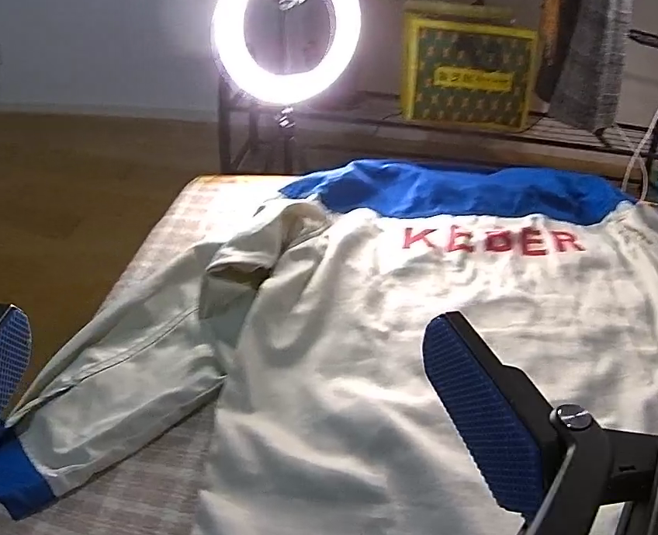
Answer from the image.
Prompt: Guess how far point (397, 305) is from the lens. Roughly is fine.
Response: about 51 centimeters

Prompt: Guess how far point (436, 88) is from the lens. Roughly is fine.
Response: about 117 centimeters

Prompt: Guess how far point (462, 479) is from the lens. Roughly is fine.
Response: about 34 centimeters

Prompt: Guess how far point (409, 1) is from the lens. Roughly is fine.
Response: about 112 centimeters

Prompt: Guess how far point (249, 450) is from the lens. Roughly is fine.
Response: about 36 centimeters

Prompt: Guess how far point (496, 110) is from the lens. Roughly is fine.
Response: about 118 centimeters

